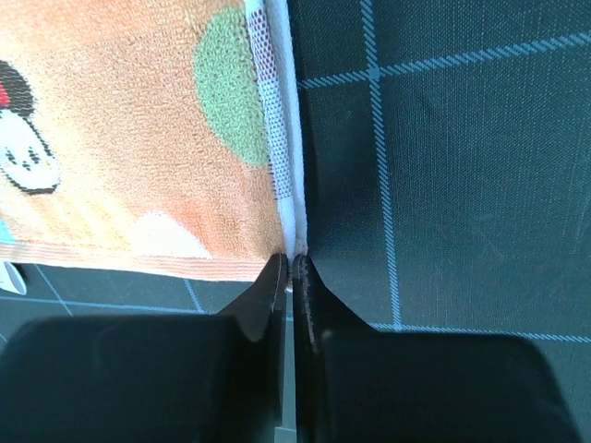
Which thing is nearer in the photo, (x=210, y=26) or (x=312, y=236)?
(x=210, y=26)

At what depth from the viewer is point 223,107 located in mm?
123

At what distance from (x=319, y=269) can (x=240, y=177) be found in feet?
0.172

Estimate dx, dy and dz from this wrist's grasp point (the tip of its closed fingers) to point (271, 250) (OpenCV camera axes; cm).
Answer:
(-0.8, -0.6, 0.2)

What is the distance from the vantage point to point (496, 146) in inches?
4.30

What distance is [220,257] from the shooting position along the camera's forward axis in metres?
0.164

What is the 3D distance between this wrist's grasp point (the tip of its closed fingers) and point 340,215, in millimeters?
30

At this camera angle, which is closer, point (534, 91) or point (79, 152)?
point (534, 91)

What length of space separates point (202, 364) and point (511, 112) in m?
0.108

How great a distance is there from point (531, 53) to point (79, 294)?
0.257 m

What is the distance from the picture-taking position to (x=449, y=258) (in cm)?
13.5

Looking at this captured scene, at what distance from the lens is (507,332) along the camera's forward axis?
146 millimetres

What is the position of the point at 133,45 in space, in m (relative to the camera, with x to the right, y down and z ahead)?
(-0.055, -0.059, 0.120)

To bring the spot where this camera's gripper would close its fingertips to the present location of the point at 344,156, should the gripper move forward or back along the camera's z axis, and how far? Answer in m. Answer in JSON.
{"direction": "back", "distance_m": 0.024}

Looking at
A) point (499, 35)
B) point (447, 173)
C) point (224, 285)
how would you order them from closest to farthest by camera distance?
point (499, 35), point (447, 173), point (224, 285)

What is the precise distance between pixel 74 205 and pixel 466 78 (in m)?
0.172

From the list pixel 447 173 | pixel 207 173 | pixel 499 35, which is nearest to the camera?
pixel 499 35

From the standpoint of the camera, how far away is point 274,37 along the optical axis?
0.352 feet

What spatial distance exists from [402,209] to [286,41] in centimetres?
6.8

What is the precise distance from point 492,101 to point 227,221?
103 mm

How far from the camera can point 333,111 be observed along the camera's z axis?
118 millimetres

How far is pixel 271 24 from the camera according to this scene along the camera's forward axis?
106mm

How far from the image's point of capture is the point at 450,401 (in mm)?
30

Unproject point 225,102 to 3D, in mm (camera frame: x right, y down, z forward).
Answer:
(-24, -40, 122)

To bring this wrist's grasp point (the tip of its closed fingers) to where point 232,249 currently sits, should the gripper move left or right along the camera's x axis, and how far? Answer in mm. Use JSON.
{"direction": "left", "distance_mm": 25}

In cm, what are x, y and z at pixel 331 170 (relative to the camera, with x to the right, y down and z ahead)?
(1.2, -1.8, 13.0)

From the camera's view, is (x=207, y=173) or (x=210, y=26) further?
(x=207, y=173)
